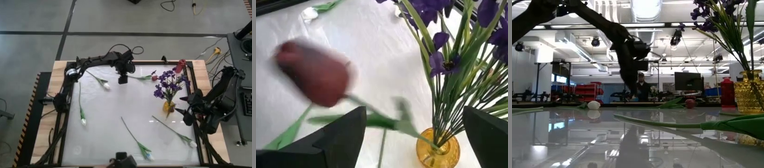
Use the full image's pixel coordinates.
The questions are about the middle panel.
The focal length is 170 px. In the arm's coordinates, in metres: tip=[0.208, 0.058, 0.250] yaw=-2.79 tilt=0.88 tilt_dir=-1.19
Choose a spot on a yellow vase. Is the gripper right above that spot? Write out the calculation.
Yellow vase: at (438, 152)
Spot straight below the gripper: (413, 161)
Offset right in the image: about 0.039 m
Offset up in the image: about 0.006 m
Image right, in the arm's axes = (cos(yaw), sin(yaw)) = (cos(-2.79), sin(-2.79)) = (-0.939, -0.344)
Image up, in the arm's axes = (-sin(yaw), cos(yaw)) = (0.344, -0.939)
Move = offset right * image right + offset up * image up = 0.039 * (-0.939, -0.344) + 0.006 * (0.344, -0.939) = (-0.035, -0.019) m
New position = tip + move = (0.208, 0.058) + (-0.035, -0.019) = (0.173, 0.039) m
Length of the move = sqrt((-0.035)^2 + (-0.019)^2) = 0.040 m
Lined up (within 0.02 m)? 0.040 >= 0.02, so no
